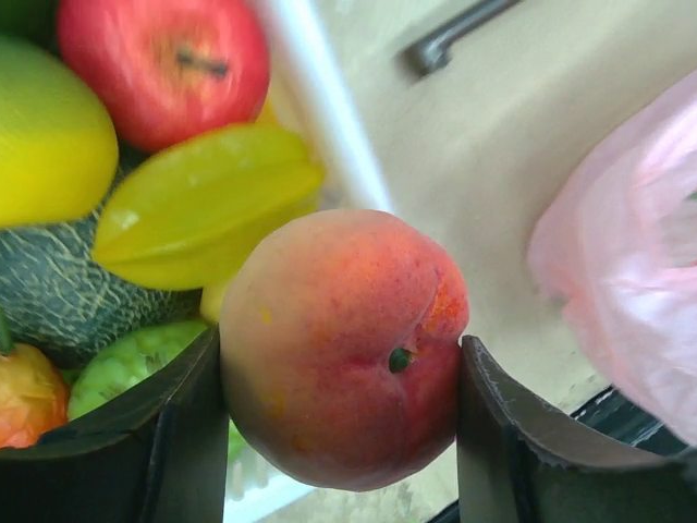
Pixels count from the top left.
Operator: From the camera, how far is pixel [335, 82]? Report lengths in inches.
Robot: 6.8 in.
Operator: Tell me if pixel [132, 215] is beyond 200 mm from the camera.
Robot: No.
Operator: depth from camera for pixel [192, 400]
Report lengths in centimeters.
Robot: 10.5 cm.
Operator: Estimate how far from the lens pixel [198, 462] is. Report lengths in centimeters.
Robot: 11.0 cm.
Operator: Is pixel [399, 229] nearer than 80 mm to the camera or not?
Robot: No.
